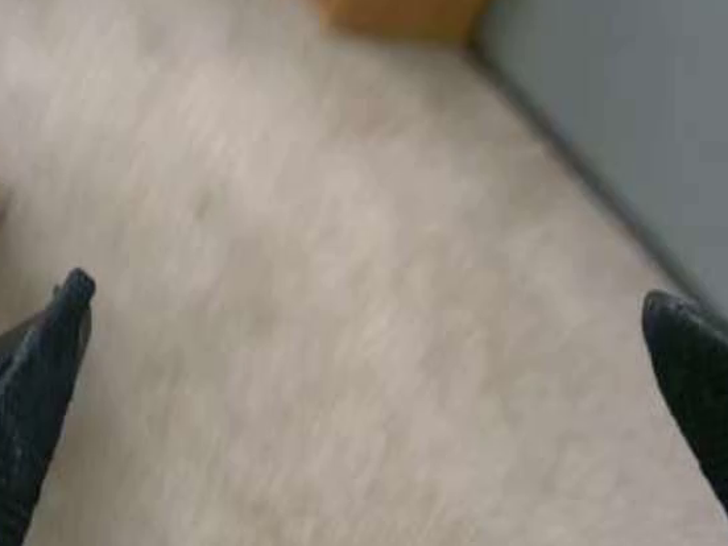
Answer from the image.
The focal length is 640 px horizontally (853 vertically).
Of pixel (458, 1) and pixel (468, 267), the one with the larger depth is pixel (458, 1).
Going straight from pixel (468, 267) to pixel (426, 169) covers 12 cm.
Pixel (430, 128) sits 79 cm from the camera.
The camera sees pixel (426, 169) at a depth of 71 cm.
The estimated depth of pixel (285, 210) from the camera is 53 cm.
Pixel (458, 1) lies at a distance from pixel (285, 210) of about 55 cm.
